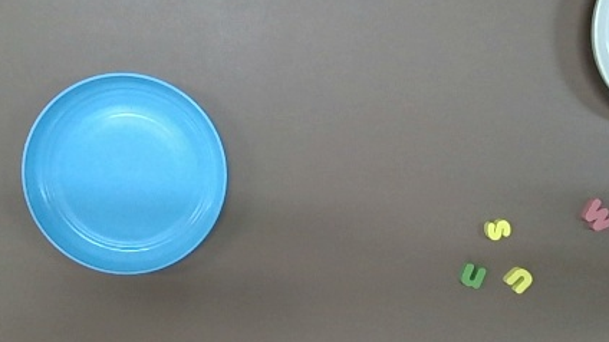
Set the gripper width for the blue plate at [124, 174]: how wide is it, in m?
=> Maybe 0.199 metres.
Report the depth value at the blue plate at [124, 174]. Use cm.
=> The blue plate at [124, 174] sits about 55.8 centimetres away.
